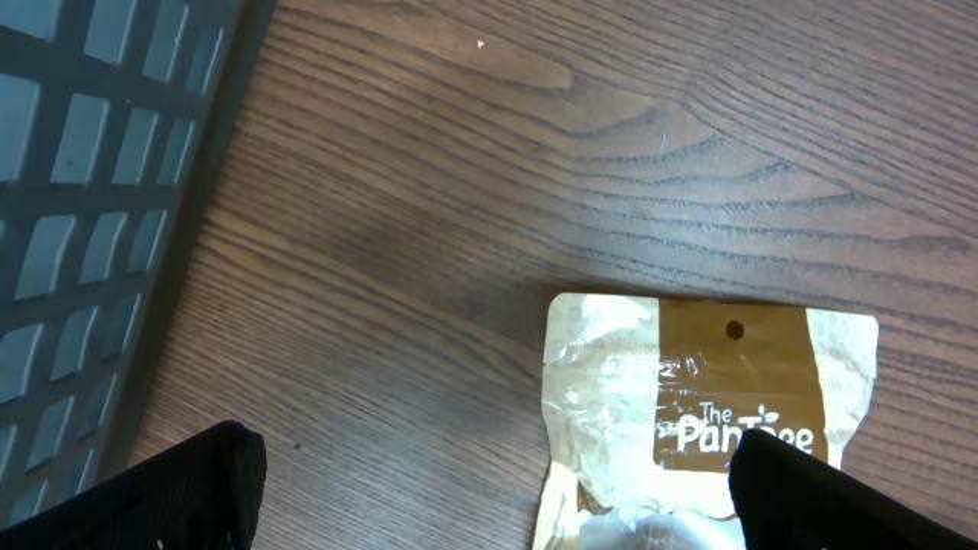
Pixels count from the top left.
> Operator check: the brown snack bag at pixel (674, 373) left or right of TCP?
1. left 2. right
2
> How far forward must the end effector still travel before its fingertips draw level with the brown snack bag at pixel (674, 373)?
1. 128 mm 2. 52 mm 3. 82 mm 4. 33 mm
3
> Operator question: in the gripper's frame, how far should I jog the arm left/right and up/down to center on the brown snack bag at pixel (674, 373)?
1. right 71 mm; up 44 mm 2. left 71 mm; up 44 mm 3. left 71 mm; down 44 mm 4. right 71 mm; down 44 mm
4
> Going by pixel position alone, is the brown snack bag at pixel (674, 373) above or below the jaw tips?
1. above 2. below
1
